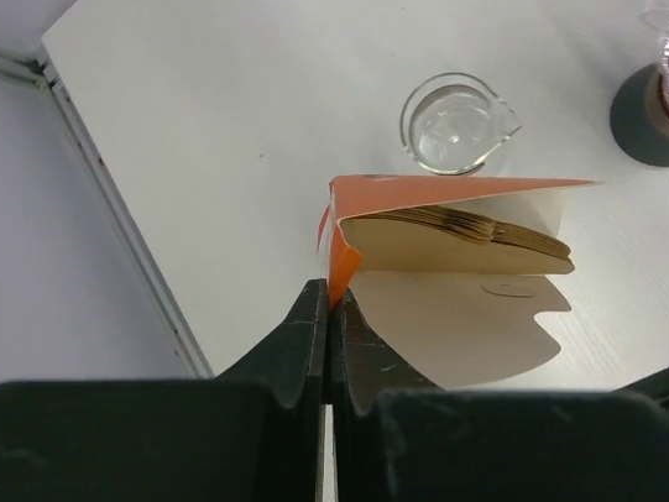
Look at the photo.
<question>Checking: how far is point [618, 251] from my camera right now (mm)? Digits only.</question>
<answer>435</answer>
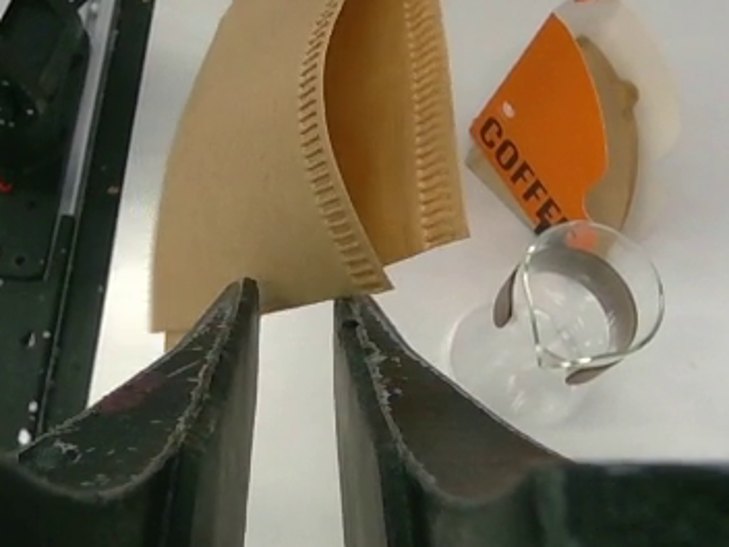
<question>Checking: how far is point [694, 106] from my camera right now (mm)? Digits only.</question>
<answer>639</answer>
